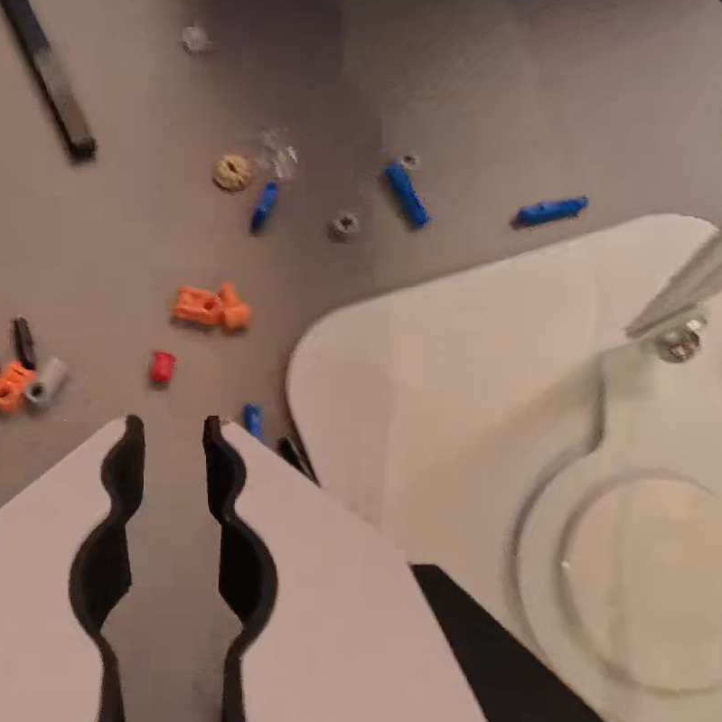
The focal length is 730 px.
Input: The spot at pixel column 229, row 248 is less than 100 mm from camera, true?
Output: No
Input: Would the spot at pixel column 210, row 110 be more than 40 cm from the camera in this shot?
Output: No
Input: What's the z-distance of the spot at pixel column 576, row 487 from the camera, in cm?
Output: 24.2 cm
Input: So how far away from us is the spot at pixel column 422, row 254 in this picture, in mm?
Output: 271 mm
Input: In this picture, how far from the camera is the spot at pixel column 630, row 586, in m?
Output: 0.230 m
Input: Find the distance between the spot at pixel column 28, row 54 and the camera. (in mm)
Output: 256 mm
